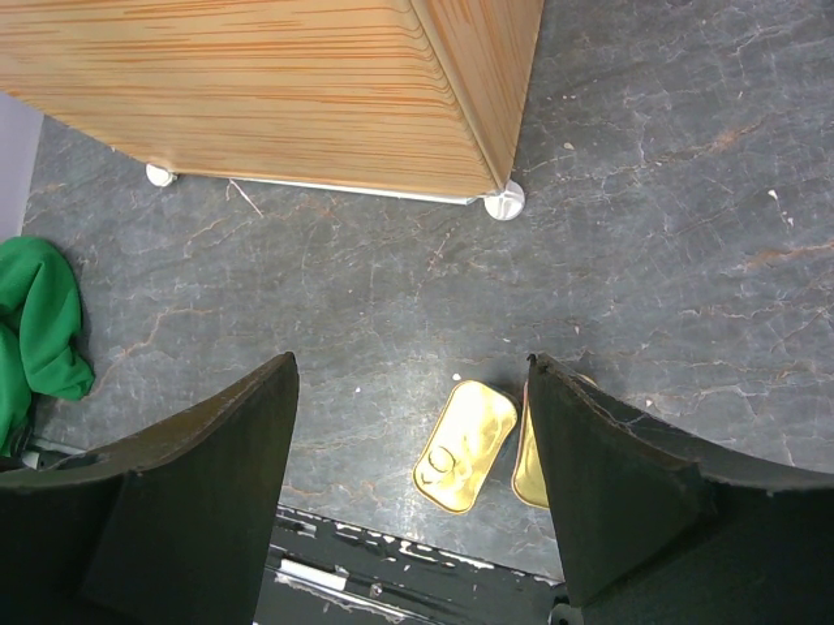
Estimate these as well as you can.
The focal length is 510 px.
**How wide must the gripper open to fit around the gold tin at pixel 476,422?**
0.052 m

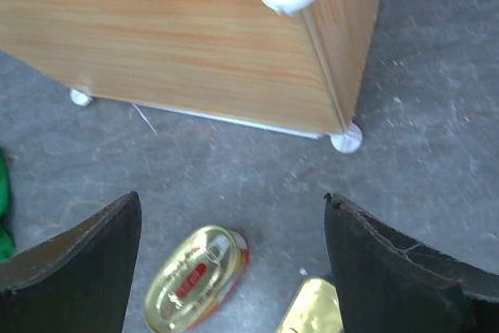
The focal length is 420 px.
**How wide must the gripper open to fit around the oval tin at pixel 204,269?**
0.080 m

